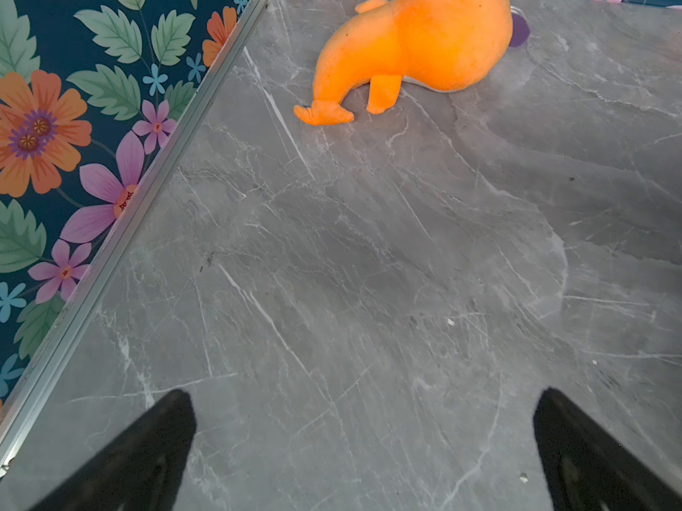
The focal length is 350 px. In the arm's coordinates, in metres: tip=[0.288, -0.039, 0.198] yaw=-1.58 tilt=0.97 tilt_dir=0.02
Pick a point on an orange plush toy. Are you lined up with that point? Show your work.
Orange plush toy: pixel (433, 38)
Going straight down, the gripper lands at: (381, 411)
Offset right in the image ≈ 0.052 m
Offset up in the image ≈ 0.276 m
Image right, in the arm's axes = (cos(yaw), sin(yaw)) = (cos(-1.58), sin(-1.58)) = (-0.009, -1.000)
Image up, in the arm's axes = (-sin(yaw), cos(yaw)) = (1.000, -0.009)
Move = offset right · image right + offset up · image up = 0.052 · (-0.009, -1.000) + 0.276 · (1.000, -0.009) = (0.276, -0.054) m
Goal = tip + move = (0.288, -0.039) + (0.276, -0.054) = (0.564, -0.093) m
Distance to move = √(0.276² + (-0.054)²) = 0.281 m
Lined up (within 0.02 m)? 0.281 ≥ 0.02, so no
